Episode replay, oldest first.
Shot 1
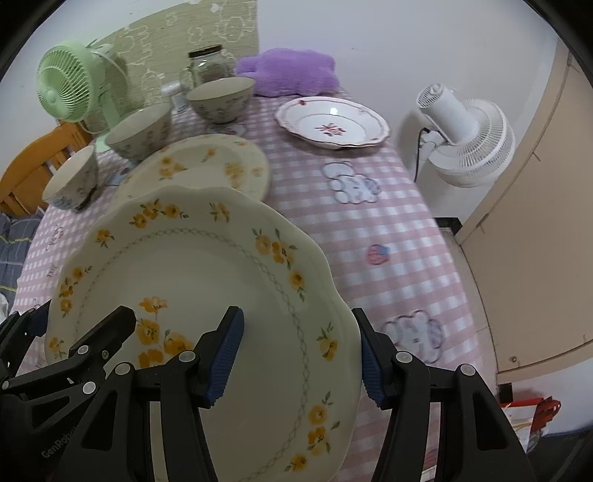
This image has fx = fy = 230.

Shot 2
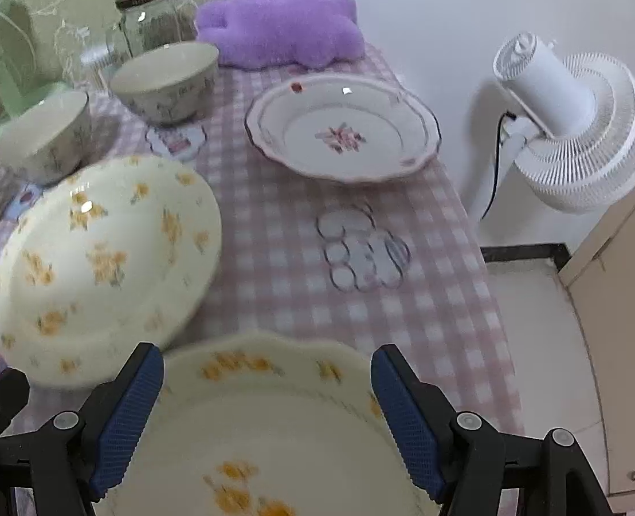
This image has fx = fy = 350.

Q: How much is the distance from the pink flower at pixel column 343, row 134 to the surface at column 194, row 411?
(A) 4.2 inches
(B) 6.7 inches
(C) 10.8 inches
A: C
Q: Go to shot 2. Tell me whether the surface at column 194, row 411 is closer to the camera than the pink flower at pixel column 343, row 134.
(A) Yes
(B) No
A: A
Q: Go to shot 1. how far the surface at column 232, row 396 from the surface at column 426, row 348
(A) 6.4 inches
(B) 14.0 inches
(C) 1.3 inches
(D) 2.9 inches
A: A
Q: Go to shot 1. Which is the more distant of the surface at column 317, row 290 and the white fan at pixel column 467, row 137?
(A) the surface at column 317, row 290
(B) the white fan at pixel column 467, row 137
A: B
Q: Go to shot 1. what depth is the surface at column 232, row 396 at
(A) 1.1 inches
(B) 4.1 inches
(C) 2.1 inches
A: B
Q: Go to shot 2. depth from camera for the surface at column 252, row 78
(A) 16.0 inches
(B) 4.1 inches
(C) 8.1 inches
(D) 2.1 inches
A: A
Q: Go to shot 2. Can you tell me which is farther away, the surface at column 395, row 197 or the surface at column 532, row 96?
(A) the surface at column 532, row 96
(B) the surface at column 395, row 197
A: A
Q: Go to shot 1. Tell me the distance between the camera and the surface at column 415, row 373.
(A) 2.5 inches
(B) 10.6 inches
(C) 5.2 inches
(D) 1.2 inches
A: A
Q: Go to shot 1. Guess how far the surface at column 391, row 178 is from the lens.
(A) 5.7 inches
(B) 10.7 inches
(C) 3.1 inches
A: B
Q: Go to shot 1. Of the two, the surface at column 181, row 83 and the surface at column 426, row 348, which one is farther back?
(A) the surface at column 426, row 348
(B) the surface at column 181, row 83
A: B
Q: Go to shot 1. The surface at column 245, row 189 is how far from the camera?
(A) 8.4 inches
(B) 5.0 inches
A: A
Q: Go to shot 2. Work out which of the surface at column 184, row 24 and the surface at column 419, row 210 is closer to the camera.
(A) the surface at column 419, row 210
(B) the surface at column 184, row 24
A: A
